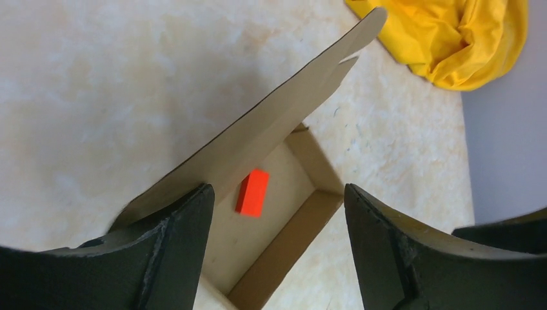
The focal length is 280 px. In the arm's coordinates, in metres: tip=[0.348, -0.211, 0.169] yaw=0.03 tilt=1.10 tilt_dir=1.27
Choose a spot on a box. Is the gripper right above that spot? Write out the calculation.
Box: at (257, 247)
Spot straight below the gripper: (193, 191)
Offset right in the image ≈ 0.075 m
Offset up in the image ≈ -0.062 m
Image right, in the arm's axes = (cos(yaw), sin(yaw)) = (cos(0.03), sin(0.03)) = (1.000, 0.030)
Image up, in the arm's axes = (-sin(yaw), cos(yaw)) = (-0.030, 1.000)
Move = offset right × image right + offset up × image up = 0.075 × (1.000, 0.030) + (-0.062) × (-0.030, 1.000) = (0.077, -0.060) m
Target = tip + move = (0.348, -0.211) + (0.077, -0.060) = (0.425, -0.271) m
Length of the move = √(0.077² + (-0.060)²) = 0.098 m
Lined up (within 0.02 m)? 0.098 ≥ 0.02, so no
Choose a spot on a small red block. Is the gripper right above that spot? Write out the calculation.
Small red block: at (255, 182)
Spot straight below the gripper: (193, 191)
Offset right in the image ≈ 0.062 m
Offset up in the image ≈ 0.010 m
Image right, in the arm's axes = (cos(yaw), sin(yaw)) = (cos(0.03), sin(0.03)) = (1.000, 0.030)
Image up, in the arm's axes = (-sin(yaw), cos(yaw)) = (-0.030, 1.000)
Move = offset right × image right + offset up × image up = 0.062 × (1.000, 0.030) + 0.010 × (-0.030, 1.000) = (0.062, 0.012) m
Target = tip + move = (0.348, -0.211) + (0.062, 0.012) = (0.410, -0.199) m
Length of the move = √(0.062² + 0.012²) = 0.063 m
Lined up (within 0.02 m)? 0.063 ≥ 0.02, so no
